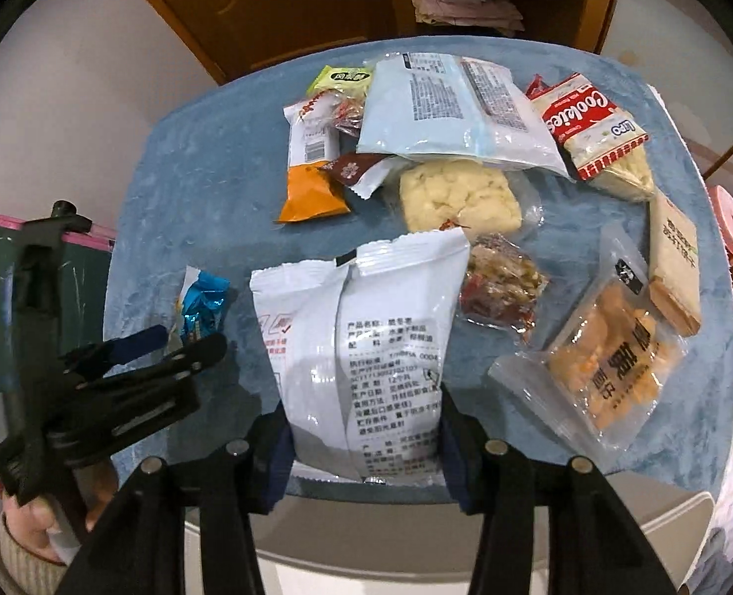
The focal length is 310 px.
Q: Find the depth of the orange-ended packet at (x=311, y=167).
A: 20 cm.
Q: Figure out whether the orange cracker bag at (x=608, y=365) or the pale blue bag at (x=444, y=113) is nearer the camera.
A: The orange cracker bag.
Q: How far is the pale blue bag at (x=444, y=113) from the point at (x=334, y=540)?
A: 29 cm.
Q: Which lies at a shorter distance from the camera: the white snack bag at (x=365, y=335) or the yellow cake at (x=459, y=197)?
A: The white snack bag.
